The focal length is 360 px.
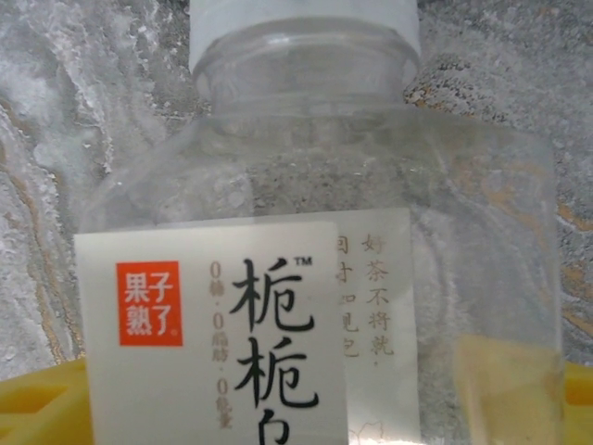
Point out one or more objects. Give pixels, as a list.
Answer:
- clear bottle (371, 186)

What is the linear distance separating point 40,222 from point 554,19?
14.1 centimetres

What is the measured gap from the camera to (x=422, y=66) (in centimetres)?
9.1

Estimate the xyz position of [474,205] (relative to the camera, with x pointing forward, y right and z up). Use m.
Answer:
(0.092, 0.045, 0.005)

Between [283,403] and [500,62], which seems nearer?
[283,403]

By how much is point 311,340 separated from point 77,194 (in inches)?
2.91

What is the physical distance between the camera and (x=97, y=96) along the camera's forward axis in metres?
0.09

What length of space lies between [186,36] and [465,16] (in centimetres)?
7.0

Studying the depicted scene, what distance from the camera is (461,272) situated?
9.3cm

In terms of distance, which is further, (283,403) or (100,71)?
(100,71)

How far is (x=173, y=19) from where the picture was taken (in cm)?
9.0

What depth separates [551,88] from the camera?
9.1 centimetres

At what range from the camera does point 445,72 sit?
9.1 cm

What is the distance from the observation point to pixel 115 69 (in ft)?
0.30

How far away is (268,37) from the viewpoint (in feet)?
0.24

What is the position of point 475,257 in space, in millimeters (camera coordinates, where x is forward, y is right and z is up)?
(93, 46, -9)

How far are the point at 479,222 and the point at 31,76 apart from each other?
0.397ft
